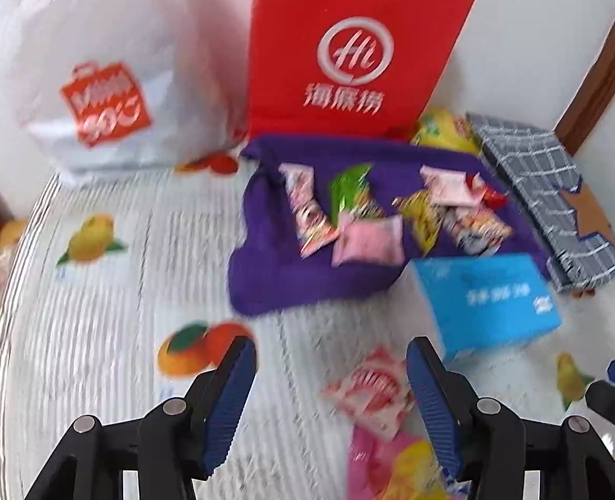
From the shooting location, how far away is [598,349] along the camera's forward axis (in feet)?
0.931

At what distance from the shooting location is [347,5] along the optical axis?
267 mm

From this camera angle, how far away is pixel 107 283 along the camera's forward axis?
26.4cm

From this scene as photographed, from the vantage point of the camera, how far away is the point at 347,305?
0.287m

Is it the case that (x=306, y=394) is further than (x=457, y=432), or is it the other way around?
(x=306, y=394)

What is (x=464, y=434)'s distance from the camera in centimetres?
6.4

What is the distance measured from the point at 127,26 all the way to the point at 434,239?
1.227 ft

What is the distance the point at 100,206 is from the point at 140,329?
17.0 centimetres

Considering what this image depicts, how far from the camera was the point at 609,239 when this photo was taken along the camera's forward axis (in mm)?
385

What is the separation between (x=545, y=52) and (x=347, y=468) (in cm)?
71.1

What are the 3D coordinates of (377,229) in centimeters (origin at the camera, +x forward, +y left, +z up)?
(31.0, -6.8, 2.0)

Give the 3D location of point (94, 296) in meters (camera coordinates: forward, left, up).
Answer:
(0.254, 0.199, -0.041)

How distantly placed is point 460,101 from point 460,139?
0.360 ft

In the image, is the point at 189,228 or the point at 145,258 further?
the point at 189,228

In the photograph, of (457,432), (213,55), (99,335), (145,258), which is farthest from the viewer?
(213,55)

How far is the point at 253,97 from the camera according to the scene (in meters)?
0.351

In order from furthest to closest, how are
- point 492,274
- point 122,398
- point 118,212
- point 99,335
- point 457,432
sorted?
point 118,212
point 492,274
point 99,335
point 122,398
point 457,432

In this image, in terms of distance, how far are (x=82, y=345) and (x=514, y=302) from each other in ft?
1.245

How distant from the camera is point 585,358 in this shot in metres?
0.274

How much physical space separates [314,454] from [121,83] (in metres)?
0.367

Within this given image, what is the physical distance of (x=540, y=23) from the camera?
352 mm

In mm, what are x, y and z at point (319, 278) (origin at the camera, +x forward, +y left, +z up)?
(263, -9, -23)

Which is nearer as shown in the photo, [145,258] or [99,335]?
[99,335]
